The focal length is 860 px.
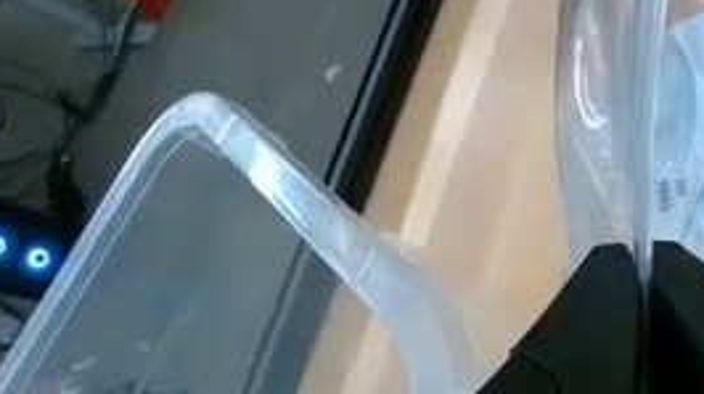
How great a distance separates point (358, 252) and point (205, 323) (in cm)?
20.0

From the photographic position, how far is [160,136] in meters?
0.30

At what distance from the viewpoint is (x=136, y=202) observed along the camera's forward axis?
30.9 centimetres

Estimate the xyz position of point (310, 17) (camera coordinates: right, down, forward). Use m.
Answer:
(-0.116, -0.550, 2.668)

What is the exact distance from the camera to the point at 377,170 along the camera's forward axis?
463mm

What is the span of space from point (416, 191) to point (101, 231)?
166 mm

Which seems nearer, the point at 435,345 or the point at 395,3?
the point at 435,345

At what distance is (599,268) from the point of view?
3.65 inches

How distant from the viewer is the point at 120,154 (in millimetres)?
3351

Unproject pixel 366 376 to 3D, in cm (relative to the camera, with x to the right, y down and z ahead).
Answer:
(0.9, 8.4, 41.4)

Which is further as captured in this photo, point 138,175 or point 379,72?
point 379,72

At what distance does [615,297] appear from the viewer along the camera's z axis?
85 millimetres

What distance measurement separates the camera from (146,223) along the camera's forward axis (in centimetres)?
31.8

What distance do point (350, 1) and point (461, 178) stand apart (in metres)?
2.18

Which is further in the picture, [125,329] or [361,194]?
[361,194]

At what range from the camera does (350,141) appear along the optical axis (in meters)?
0.46

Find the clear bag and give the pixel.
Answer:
(665,194)
